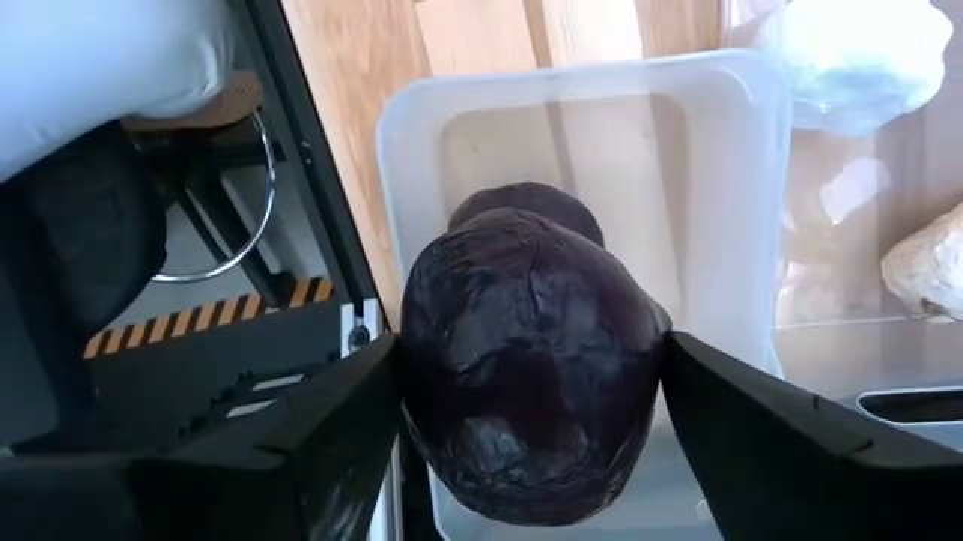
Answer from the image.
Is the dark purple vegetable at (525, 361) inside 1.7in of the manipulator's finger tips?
yes
